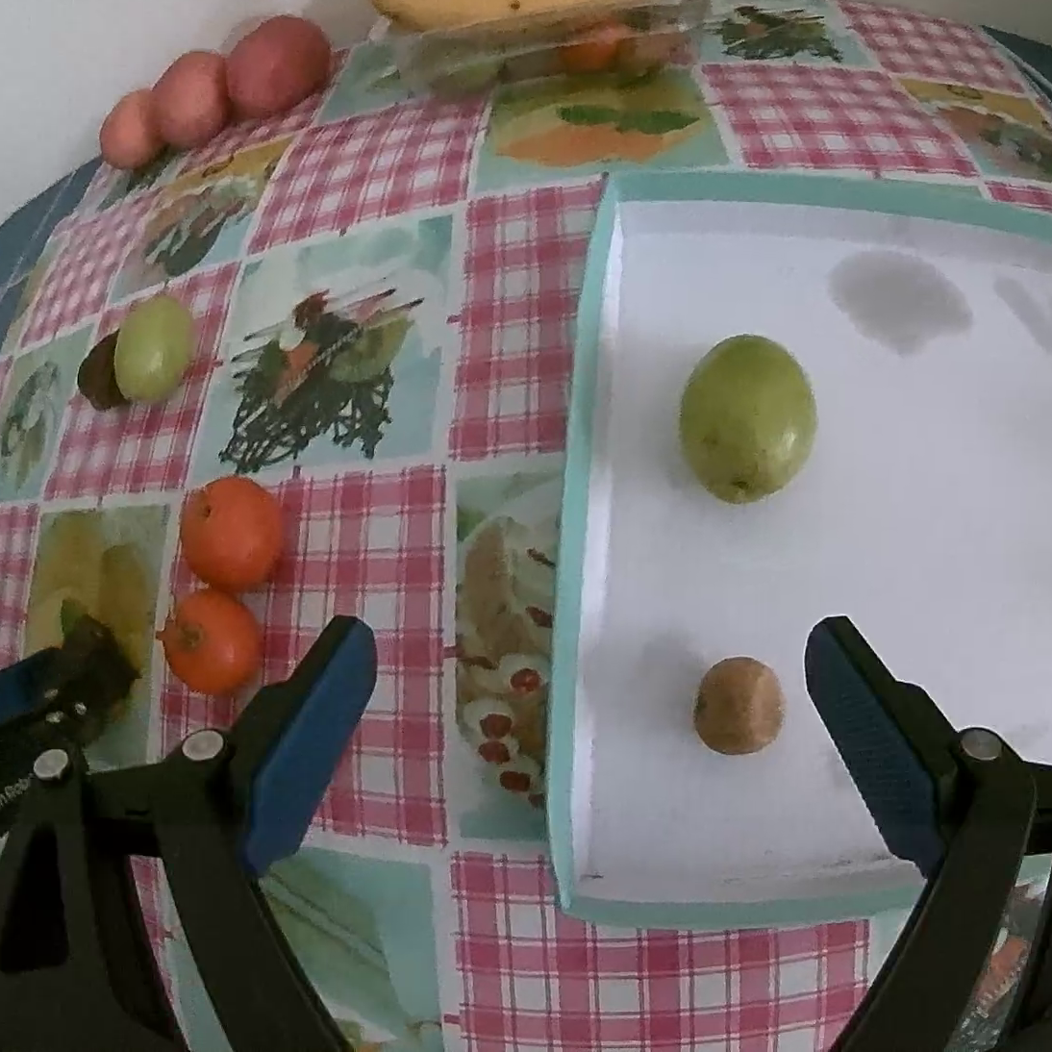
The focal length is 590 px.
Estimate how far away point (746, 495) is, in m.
0.16
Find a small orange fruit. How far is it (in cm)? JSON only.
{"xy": [229, 529], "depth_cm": 16.5}
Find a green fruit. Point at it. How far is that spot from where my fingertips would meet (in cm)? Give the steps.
Where the fingertips would meet: at (591, 625), depth ≈ 12.9 cm
Green fruit: at (746, 403), depth ≈ 15.1 cm
Ahead = object depth - fingertip depth = 15.1 - 12.9 = 2.2 cm
Right of the fingertips ≈ 4.1 cm
Down from the fingertips ≈ -5.2 cm
Straight-line distance = √(ahead² + right² + down²) = √(2.2² + 4.1² + (-5.2)²) = 7.0 cm
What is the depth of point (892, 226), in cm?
20.3
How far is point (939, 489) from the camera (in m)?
0.17
